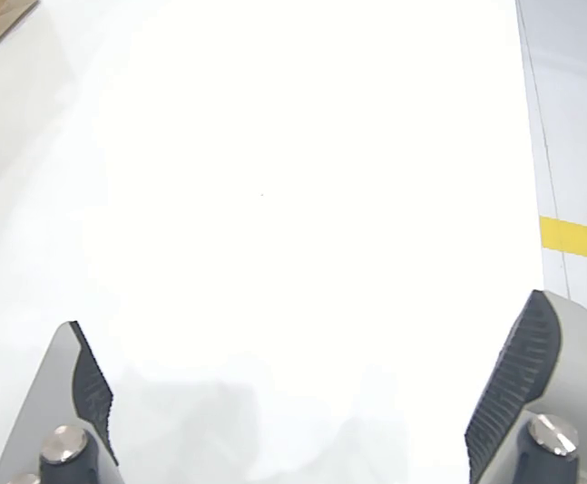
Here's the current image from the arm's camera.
Between point column 322, row 479 and point column 69, row 212, the one closer to the camera is point column 322, row 479.
Between point column 396, row 442 and point column 361, row 136, the one closer to the camera is point column 396, row 442.
Between point column 127, row 261 and point column 211, row 95, the one closer to the camera is point column 127, row 261.
The distance between the lens and point column 391, row 45 is 323 millimetres.
Taking depth into account, point column 361, row 136 and point column 69, row 212 are 170 millimetres apart.
